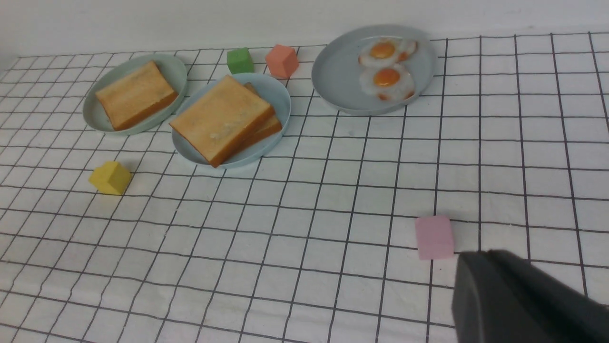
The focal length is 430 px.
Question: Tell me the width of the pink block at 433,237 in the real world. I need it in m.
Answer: around 0.037 m

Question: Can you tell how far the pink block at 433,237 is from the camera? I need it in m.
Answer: around 0.444 m

